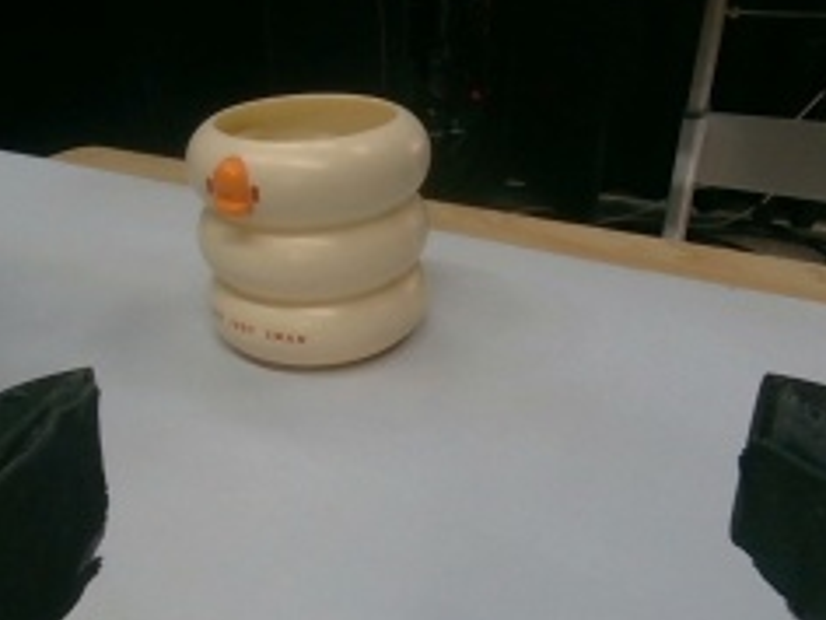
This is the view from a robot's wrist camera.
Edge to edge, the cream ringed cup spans 9.3 cm.
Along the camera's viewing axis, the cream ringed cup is 29.9 cm out.
